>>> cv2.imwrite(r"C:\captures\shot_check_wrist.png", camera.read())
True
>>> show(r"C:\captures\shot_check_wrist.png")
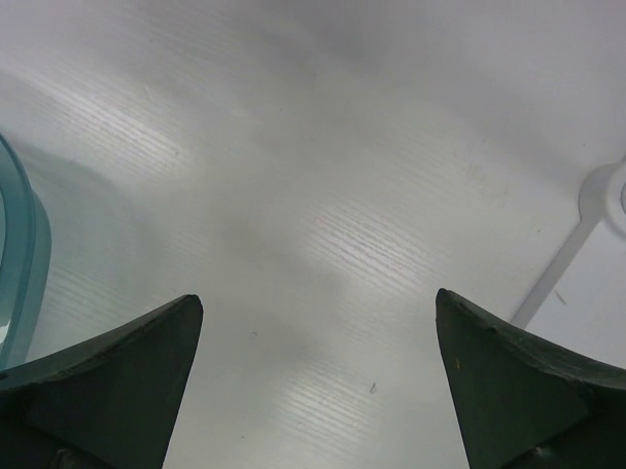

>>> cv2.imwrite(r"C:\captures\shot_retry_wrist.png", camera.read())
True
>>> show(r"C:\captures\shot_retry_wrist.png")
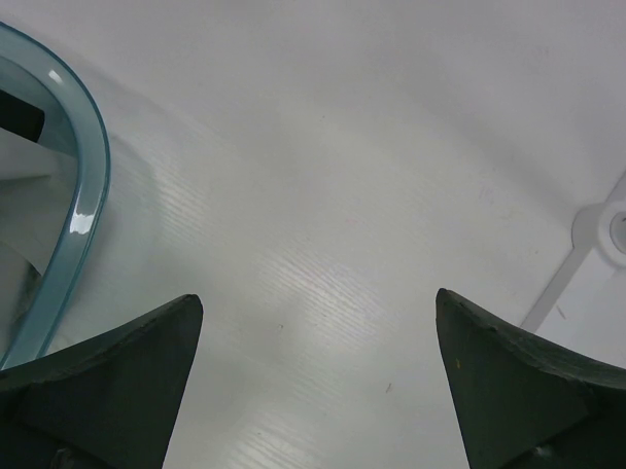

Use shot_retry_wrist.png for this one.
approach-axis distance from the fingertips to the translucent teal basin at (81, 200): 2.3 inches.
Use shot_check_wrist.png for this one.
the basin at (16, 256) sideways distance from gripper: Left 5.6 inches.
